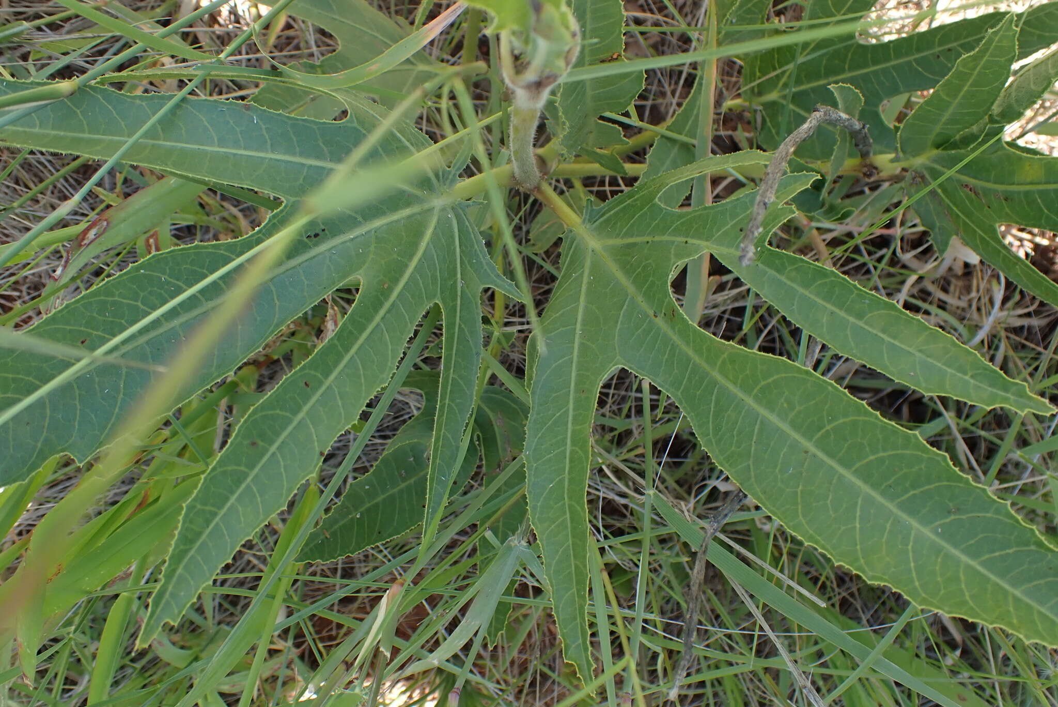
So how far away from us is the green plant stem seen at (x=524, y=145) in this picture? (in inches)
=> Relative to the camera, the green plant stem seen at (x=524, y=145) sits at a depth of 10.3 inches.
Tell me how far into the scene the grey dead stick seen at (x=785, y=158) sits, measured from the camera. (in inches)
=> The grey dead stick seen at (x=785, y=158) has a depth from the camera of 9.1 inches.
